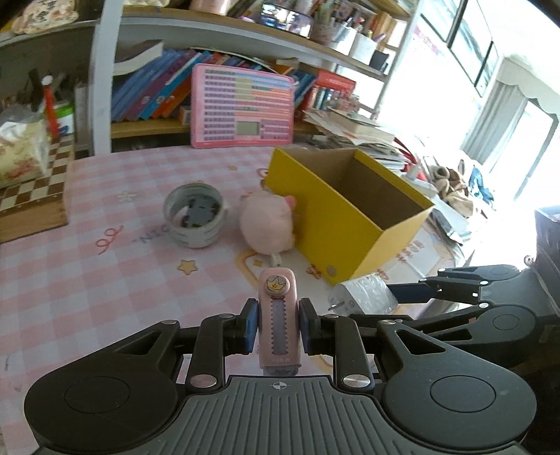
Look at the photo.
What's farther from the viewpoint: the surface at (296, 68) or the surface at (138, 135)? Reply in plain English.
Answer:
Of the two, the surface at (296, 68) and the surface at (138, 135), the farther is the surface at (296, 68).
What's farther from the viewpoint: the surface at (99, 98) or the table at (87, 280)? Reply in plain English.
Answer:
Of the two, the surface at (99, 98) and the table at (87, 280), the farther is the surface at (99, 98).
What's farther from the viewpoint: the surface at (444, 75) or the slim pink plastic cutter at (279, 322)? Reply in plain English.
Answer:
Of the two, the surface at (444, 75) and the slim pink plastic cutter at (279, 322), the farther is the surface at (444, 75).
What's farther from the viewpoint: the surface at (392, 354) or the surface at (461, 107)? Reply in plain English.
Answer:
Of the two, the surface at (392, 354) and the surface at (461, 107), the farther is the surface at (461, 107).
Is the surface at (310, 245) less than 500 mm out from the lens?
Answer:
yes
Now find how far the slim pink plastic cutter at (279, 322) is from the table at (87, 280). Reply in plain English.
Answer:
The table at (87, 280) and the slim pink plastic cutter at (279, 322) are 270 mm apart.
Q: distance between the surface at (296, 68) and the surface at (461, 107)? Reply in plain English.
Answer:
As the crow flies, the surface at (296, 68) to the surface at (461, 107) is 2406 mm.
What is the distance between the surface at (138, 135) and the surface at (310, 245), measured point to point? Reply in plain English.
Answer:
The actual distance between the surface at (138, 135) and the surface at (310, 245) is close to 503 mm.
